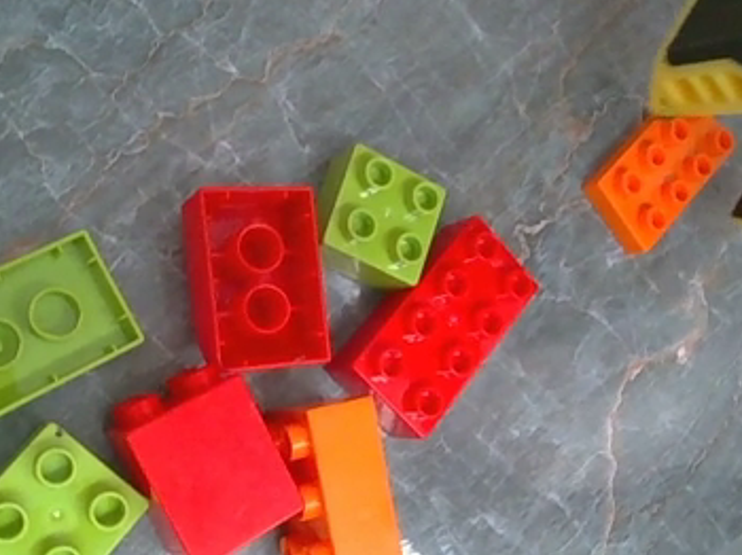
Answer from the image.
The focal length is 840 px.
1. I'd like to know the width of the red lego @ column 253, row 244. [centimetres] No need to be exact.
4
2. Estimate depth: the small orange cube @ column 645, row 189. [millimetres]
295
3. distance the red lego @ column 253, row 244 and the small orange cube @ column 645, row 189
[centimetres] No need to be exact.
15
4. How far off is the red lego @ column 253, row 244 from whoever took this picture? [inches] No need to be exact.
9
